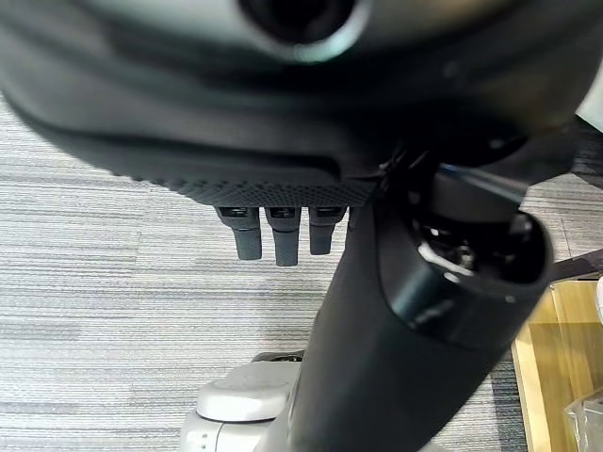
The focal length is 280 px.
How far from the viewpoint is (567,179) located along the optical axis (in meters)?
0.658

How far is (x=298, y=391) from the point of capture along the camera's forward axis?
0.357 feet

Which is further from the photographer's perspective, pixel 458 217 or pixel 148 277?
pixel 148 277

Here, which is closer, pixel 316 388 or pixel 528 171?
pixel 528 171

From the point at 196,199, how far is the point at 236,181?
29 millimetres

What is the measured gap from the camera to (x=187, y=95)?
45 mm

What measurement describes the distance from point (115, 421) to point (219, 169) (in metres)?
0.651

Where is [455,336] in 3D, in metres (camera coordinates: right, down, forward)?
(0.026, 0.019, 0.052)

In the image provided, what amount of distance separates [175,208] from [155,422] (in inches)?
15.84

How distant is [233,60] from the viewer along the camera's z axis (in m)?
0.042

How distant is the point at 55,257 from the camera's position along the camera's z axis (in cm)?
55.3

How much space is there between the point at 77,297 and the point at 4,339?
153 mm

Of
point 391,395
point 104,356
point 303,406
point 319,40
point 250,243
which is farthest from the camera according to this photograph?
point 104,356

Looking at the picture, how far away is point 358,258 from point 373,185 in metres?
0.019

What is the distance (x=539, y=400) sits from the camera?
43.0cm

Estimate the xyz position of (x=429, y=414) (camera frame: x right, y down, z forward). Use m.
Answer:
(0.026, 0.040, 0.064)

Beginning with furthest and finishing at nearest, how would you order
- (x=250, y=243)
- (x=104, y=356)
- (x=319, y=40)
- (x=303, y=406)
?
(x=104, y=356) → (x=250, y=243) → (x=303, y=406) → (x=319, y=40)

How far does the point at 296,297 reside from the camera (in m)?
0.562

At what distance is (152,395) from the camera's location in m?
0.520

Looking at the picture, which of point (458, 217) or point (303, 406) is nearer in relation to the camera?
point (458, 217)

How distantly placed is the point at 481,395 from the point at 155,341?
0.622 m

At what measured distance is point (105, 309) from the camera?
0.539 metres

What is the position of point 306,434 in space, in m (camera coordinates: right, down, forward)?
(-0.003, 0.066, 0.093)
